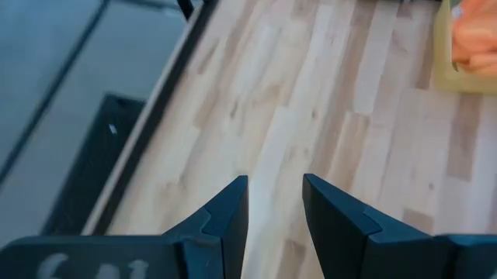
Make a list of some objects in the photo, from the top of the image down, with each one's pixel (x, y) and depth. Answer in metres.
orange object: [477, 33]; 0.407 m
orange object: [460, 54]; 0.415 m
yellow bin: [447, 76]; 0.441 m

